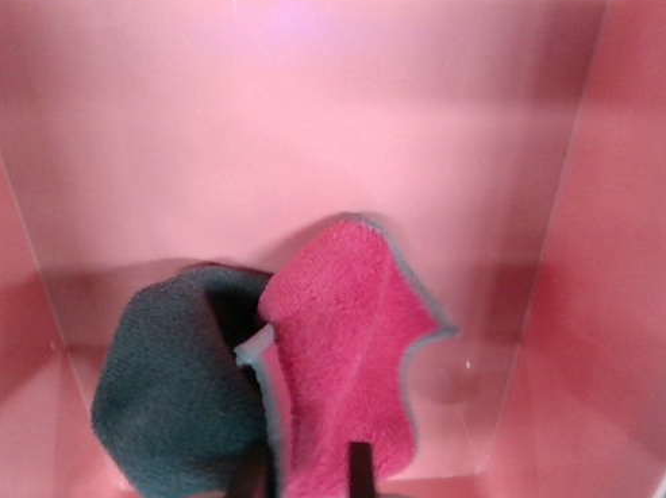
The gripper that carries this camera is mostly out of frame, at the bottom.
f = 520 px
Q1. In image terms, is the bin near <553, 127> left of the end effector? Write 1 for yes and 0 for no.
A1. 0

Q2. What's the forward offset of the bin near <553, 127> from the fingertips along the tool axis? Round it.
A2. 5 cm

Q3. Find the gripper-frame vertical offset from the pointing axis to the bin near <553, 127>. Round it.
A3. up by 12 cm

